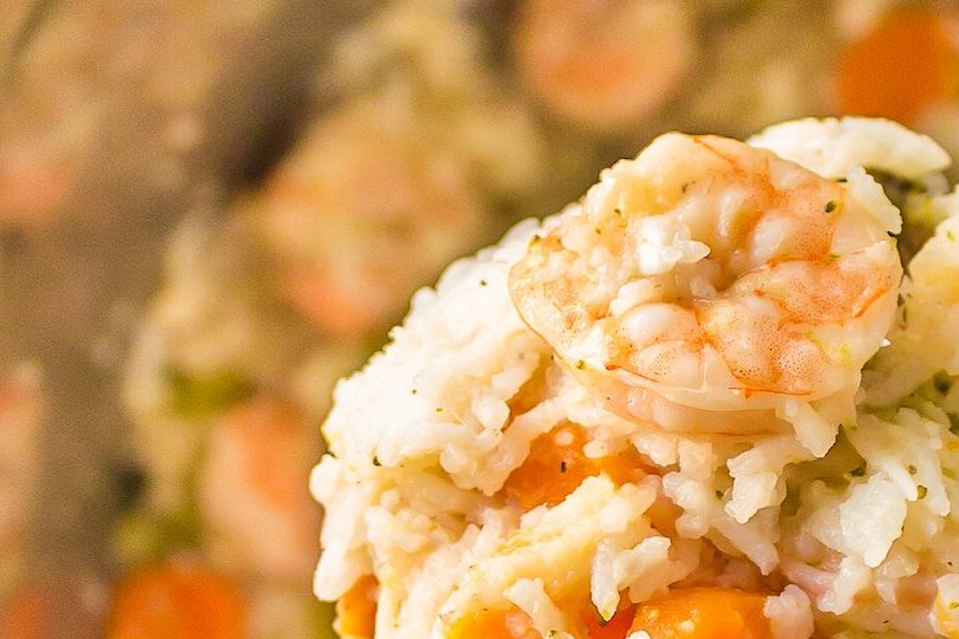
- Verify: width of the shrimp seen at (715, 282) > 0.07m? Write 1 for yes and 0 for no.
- 0
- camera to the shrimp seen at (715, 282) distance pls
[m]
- 0.243m
